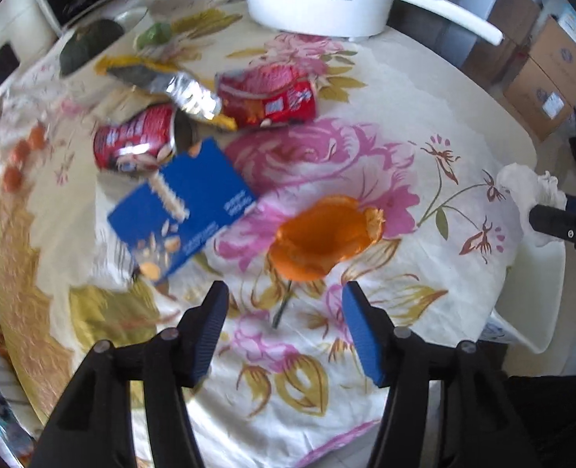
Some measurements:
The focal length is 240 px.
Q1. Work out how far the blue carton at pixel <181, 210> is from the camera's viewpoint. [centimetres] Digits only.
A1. 14.0

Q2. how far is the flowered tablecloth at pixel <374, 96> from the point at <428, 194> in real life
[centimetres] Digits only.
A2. 11.6

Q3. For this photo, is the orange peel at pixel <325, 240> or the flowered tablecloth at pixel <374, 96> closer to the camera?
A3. orange peel

